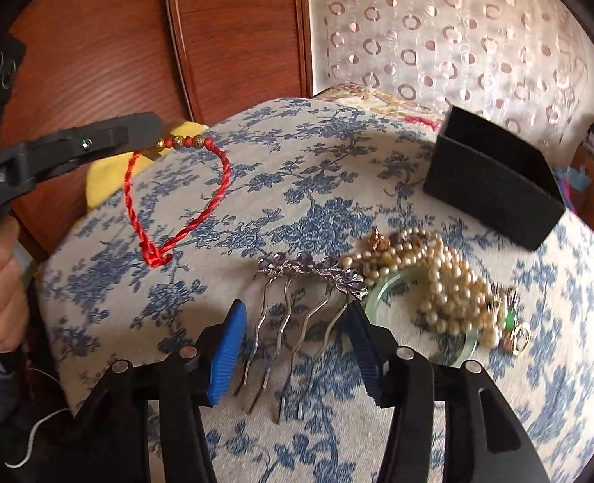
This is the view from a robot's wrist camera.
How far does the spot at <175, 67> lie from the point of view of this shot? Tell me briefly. Depth: 58.0 cm.
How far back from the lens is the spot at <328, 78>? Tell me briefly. 186.3 cm, roughly.
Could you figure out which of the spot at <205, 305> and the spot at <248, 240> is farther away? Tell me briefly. The spot at <248, 240> is further.
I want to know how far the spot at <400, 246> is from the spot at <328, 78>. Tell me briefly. It comes to 231.4 cm.
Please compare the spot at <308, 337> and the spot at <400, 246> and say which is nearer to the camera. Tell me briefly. The spot at <308, 337> is closer to the camera.
